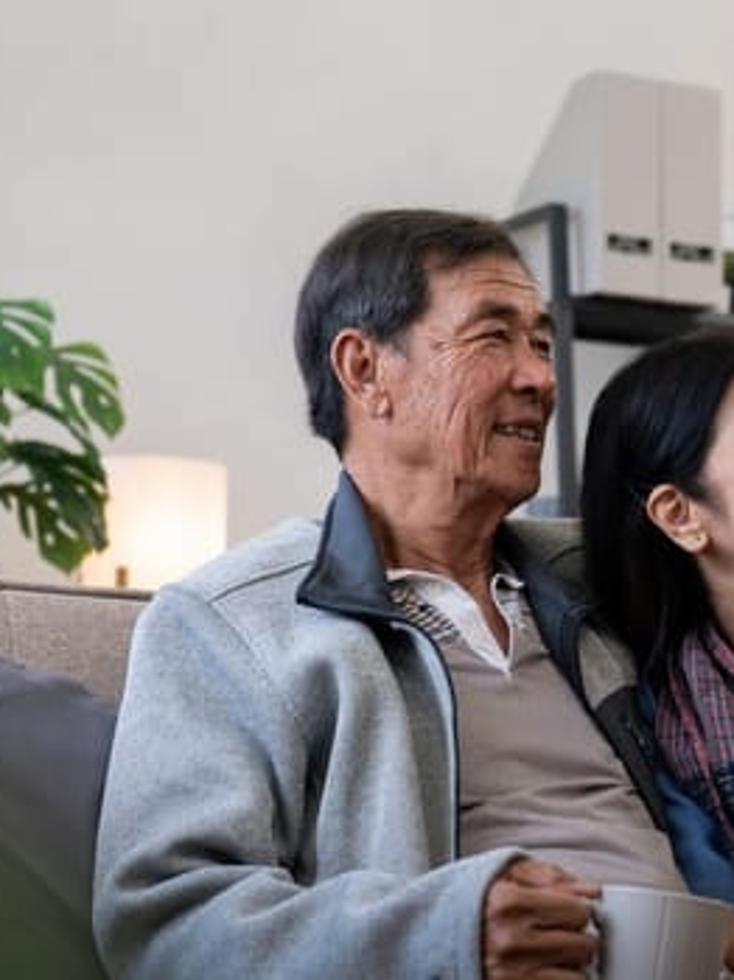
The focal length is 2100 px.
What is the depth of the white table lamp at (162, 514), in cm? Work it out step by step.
Endpoints: (77, 579), (226, 467)
Physical span: about 31.4 cm
Apparent span = sqrt((226 - 77)^2 + (579 - 467)^2) = 186 px
Depth = focal length * physical span / apparent span = 2100 * 31.4 / 186 = 354.5 cm
